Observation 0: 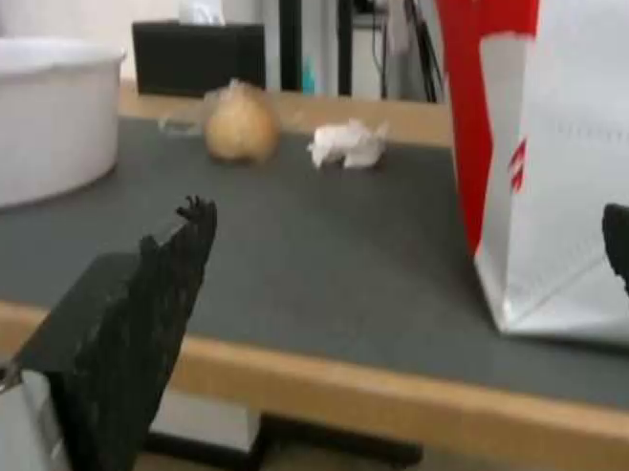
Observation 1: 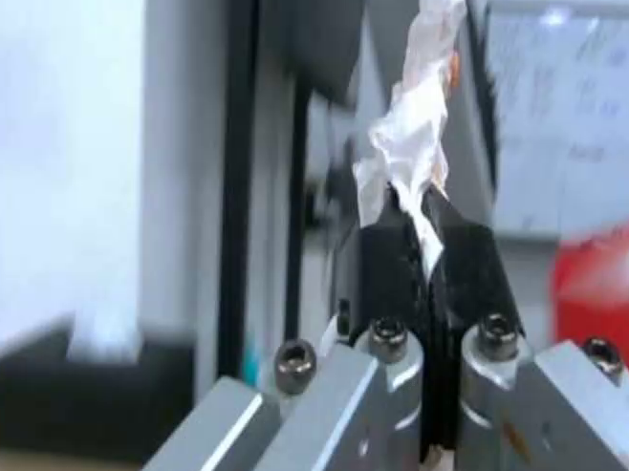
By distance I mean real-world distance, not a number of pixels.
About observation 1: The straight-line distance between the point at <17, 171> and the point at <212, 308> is 38.7 cm.
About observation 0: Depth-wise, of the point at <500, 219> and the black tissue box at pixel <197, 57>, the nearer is the point at <500, 219>.
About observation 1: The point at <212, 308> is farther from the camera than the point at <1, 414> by 38.2 cm.
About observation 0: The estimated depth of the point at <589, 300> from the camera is 26.7 cm.
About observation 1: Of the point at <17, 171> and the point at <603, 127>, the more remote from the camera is the point at <603, 127>.
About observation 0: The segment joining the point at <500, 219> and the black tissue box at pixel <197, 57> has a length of 69.0 cm.
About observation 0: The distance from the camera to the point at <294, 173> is 53.6 cm.
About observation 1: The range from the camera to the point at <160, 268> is 77.1 cm.
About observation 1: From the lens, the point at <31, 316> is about 73.5 cm away.
